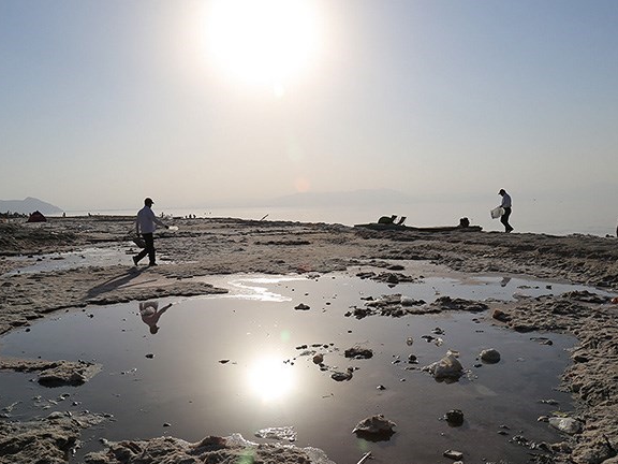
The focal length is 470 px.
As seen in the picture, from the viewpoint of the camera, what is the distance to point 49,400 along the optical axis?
16.3ft

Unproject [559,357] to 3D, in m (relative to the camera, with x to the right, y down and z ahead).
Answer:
(3.32, 1.66, 6.12)

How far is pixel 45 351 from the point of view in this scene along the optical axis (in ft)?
21.6

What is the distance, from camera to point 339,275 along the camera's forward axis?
1335 cm

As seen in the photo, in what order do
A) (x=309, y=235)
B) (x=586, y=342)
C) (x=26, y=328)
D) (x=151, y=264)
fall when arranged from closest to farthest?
(x=586, y=342)
(x=26, y=328)
(x=151, y=264)
(x=309, y=235)

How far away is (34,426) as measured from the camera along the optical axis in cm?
428

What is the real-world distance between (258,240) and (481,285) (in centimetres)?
1364

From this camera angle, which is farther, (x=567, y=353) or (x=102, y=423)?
(x=567, y=353)

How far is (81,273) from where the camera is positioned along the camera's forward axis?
43.1 ft

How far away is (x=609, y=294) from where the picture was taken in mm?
10089

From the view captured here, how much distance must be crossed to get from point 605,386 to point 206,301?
24.4 ft

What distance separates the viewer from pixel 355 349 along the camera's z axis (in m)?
6.44

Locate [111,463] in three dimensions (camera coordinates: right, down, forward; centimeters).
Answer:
(-154, 180, 361)

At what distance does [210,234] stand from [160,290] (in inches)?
646

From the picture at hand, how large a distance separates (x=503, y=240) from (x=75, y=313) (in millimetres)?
15876

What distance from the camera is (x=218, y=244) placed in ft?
70.8

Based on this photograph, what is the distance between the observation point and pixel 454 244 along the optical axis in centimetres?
1924

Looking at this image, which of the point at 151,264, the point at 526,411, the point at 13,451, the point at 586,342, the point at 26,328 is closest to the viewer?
the point at 13,451

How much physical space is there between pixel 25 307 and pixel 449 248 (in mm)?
14514

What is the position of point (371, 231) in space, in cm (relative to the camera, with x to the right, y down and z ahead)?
(356, 0, 2654)

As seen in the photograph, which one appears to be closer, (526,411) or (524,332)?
(526,411)

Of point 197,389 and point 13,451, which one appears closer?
point 13,451

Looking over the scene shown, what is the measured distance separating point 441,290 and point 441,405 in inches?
255
